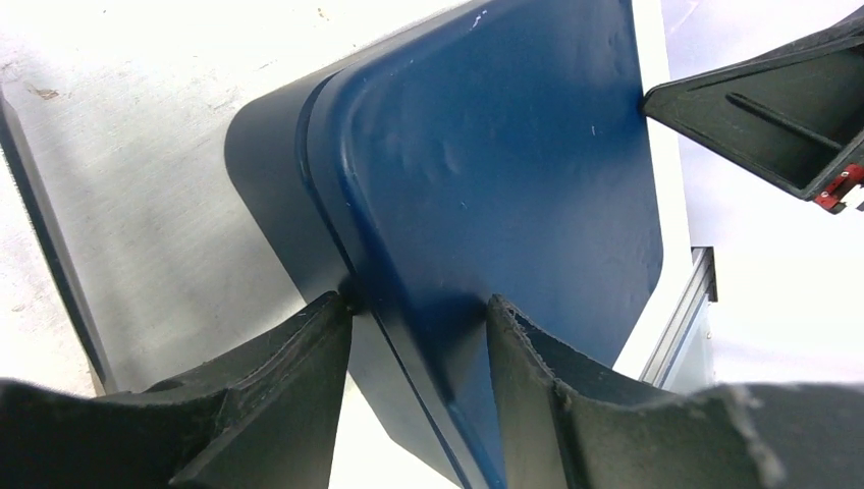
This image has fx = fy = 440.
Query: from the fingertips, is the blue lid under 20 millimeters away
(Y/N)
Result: N
